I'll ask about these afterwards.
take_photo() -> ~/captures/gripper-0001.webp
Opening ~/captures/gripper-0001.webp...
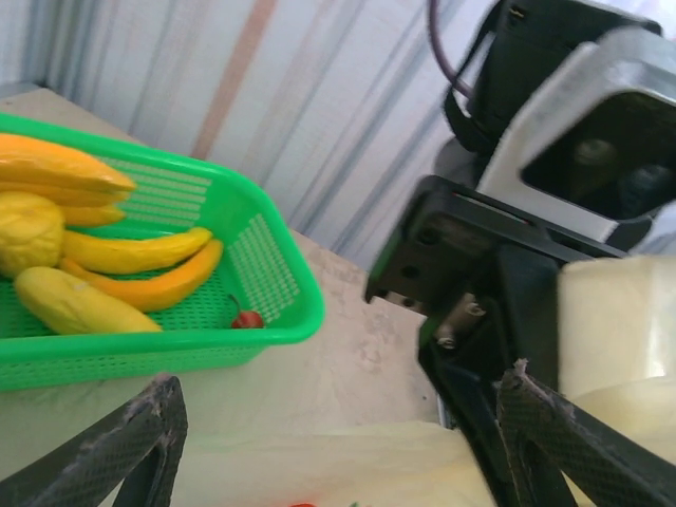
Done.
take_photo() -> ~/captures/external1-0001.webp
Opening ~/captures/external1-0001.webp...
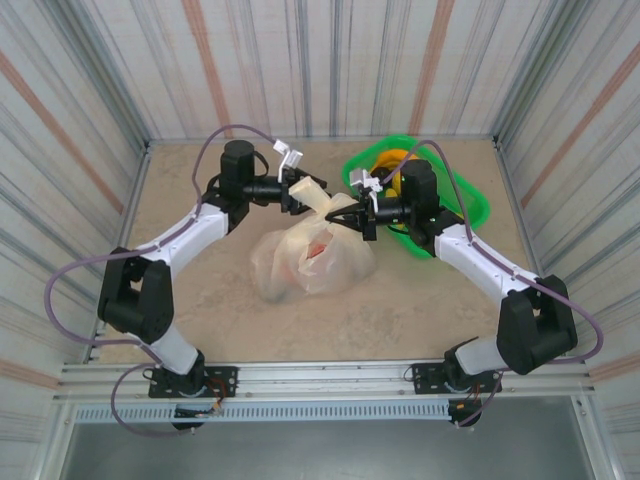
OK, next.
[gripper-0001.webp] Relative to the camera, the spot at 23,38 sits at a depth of 58.6 centimeters.
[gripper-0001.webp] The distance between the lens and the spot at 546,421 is 7.2 centimeters.
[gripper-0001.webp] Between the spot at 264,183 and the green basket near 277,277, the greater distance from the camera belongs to the spot at 264,183.
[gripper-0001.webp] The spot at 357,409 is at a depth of 47.7 centimeters.
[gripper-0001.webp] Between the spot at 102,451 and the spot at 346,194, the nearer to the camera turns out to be the spot at 102,451.
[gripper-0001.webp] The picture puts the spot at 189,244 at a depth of 47.7 centimeters.
